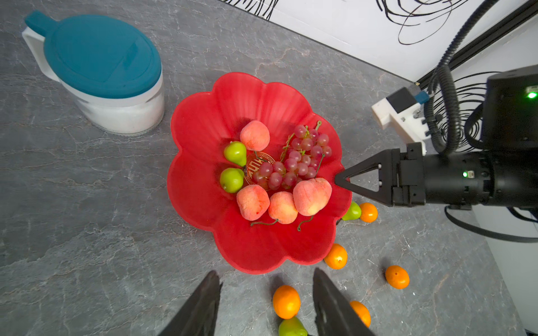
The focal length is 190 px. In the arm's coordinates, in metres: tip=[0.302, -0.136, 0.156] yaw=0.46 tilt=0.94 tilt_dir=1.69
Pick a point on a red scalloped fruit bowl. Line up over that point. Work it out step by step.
Red scalloped fruit bowl: at (247, 98)
Where the gripper would land: (212, 266)
Offset right in the image ≈ 0.023 m
Offset up in the image ≈ 0.214 m
Image right, in the arm's axes = (cos(yaw), sin(yaw)) = (cos(0.46), sin(0.46)) = (0.896, 0.444)
Image up, in the arm's axes = (-sin(yaw), cos(yaw)) = (-0.444, 0.896)
Move = offset right × image right + offset up × image up = 0.023 × (0.896, 0.444) + 0.214 × (-0.444, 0.896) = (-0.074, 0.202) m
Target = tip + move = (0.302, -0.136) + (-0.074, 0.202) = (0.228, 0.066) m
Length of the move = √((-0.074)² + 0.202²) = 0.215 m
Lined up already (within 0.02 m)? 0.215 ≥ 0.02, so no
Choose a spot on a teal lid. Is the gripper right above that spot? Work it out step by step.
Teal lid: at (101, 66)
Where the gripper would land: (212, 266)
Offset right in the image ≈ -0.126 m
Offset up in the image ≈ 0.156 m
Image right, in the arm's axes = (cos(yaw), sin(yaw)) = (cos(0.46), sin(0.46)) = (0.896, 0.444)
Image up, in the arm's axes = (-sin(yaw), cos(yaw)) = (-0.444, 0.896)
Move = offset right × image right + offset up × image up = -0.126 × (0.896, 0.444) + 0.156 × (-0.444, 0.896) = (-0.182, 0.084) m
Target = tip + move = (0.302, -0.136) + (-0.182, 0.084) = (0.120, -0.052) m
Length of the move = √((-0.182)² + 0.084²) = 0.200 m
Lined up (within 0.02 m)? 0.200 ≥ 0.02, so no
